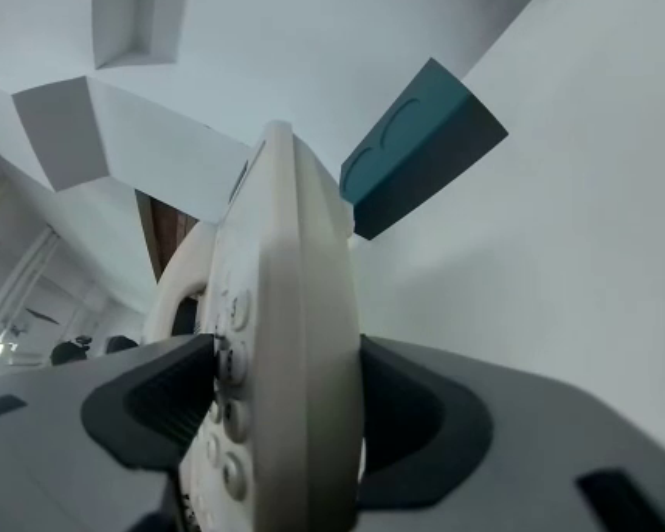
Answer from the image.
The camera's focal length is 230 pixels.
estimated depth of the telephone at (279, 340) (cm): 7.2
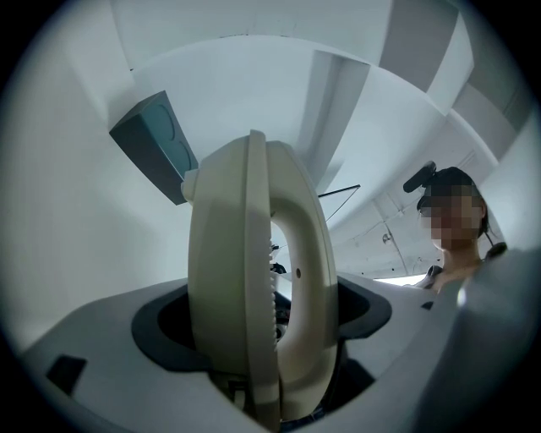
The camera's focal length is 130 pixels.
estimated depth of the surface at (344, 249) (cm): 310.0
